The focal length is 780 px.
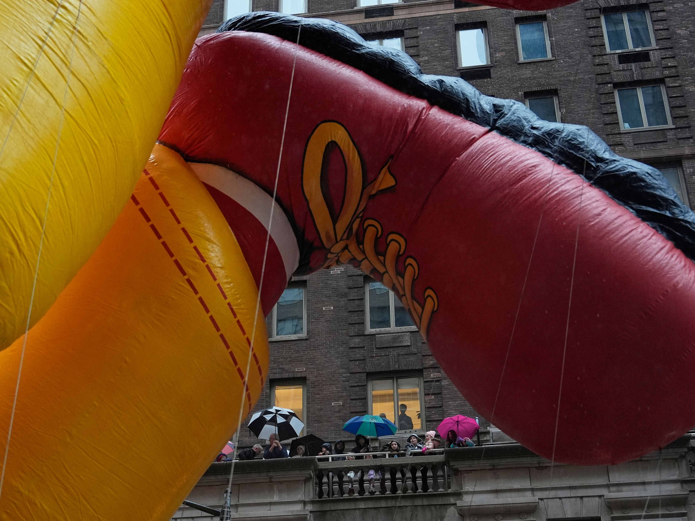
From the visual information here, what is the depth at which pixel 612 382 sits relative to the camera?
11.3 ft

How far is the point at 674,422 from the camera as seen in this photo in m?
3.48

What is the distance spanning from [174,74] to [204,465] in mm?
1761

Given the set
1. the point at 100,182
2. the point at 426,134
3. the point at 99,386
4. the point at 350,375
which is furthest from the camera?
the point at 350,375

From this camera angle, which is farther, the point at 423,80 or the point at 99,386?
the point at 423,80

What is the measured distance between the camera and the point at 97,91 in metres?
2.50

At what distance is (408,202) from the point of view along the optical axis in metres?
3.87

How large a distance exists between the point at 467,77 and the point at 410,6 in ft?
9.55

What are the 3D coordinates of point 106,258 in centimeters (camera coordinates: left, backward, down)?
(106, -344, -1)

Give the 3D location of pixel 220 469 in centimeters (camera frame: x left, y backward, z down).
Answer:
(236, -1451, 388)

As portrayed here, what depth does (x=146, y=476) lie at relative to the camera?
327 centimetres

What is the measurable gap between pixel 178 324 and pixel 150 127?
3.03 feet

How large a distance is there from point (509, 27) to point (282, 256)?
19.7m

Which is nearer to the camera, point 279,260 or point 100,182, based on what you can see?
point 100,182

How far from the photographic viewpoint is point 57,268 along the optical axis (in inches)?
96.7

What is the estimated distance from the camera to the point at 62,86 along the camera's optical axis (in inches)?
94.3

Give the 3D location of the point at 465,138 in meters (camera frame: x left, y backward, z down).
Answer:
(-0.57, -3.83, -0.60)

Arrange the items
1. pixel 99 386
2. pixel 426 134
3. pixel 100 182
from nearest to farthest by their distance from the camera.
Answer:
pixel 100 182, pixel 99 386, pixel 426 134

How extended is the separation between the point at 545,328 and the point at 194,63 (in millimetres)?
2185

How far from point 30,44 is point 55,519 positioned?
1.82m

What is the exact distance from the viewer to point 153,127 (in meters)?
2.87

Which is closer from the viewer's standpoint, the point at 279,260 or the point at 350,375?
the point at 279,260

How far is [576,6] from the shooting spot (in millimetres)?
21223
